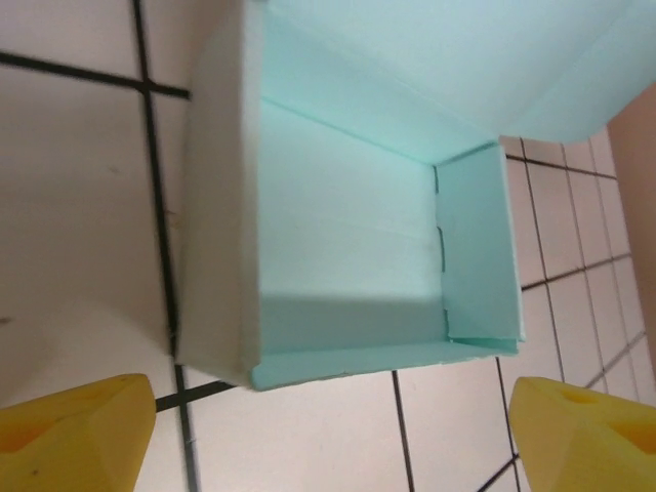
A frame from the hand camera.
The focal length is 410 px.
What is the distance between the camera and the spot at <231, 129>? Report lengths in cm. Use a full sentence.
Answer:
Looking through the camera, the spot at <231, 129> is about 10.8 centimeters away.
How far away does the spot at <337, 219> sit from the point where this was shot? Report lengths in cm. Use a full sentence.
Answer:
In camera coordinates, the spot at <337, 219> has a depth of 18.0 centimeters.
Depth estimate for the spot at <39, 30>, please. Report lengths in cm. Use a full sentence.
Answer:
The z-distance from the camera to the spot at <39, 30> is 11.3 centimeters.
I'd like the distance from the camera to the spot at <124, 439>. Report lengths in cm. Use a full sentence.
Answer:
In this image, the depth of the spot at <124, 439> is roughly 8.2 centimeters.
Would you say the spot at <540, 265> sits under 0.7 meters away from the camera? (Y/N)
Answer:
Y
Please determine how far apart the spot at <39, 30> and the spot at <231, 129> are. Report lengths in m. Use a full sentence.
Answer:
The real-world distance between the spot at <39, 30> and the spot at <231, 129> is approximately 0.063 meters.
